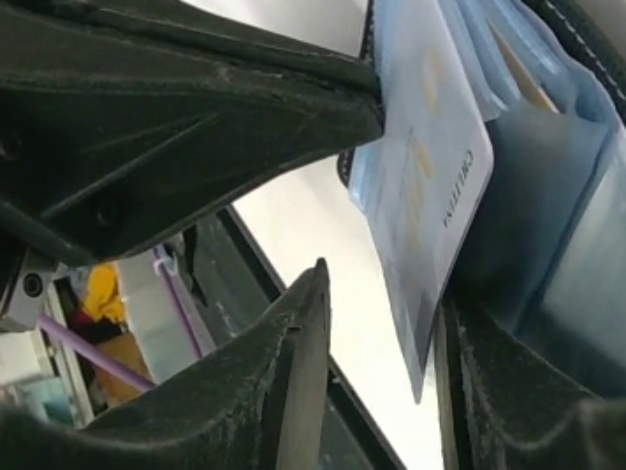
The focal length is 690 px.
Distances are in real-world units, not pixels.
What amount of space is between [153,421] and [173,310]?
0.550 m

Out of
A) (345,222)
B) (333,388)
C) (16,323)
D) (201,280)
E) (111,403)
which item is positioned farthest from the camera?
(111,403)

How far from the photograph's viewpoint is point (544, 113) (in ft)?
0.330

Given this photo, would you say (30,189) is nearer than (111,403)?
Yes

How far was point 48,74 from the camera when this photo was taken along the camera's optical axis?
0.132 metres

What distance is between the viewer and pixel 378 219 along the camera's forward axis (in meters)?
0.169

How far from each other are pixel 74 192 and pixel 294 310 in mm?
71

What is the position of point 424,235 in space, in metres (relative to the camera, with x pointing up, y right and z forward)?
(0.000, 0.022, 0.135)

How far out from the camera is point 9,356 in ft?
8.298

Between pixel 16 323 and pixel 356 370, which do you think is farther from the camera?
pixel 356 370

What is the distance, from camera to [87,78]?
0.135m

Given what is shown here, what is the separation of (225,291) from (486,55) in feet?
1.059

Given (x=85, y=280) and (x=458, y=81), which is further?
(x=85, y=280)

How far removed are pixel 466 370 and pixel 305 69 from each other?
3.37 inches

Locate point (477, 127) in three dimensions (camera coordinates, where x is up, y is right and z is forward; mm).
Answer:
(17, 25, 104)

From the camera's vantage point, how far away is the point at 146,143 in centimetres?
15.7

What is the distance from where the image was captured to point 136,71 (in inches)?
5.48

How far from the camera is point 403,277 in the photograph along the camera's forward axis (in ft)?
0.503

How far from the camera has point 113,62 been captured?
13.8 cm

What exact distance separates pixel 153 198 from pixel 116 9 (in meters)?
0.050

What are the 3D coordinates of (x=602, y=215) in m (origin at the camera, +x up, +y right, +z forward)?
(0.003, 0.041, 0.095)

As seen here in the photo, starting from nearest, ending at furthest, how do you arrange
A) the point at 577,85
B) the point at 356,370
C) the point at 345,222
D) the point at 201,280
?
the point at 577,85 < the point at 345,222 < the point at 356,370 < the point at 201,280
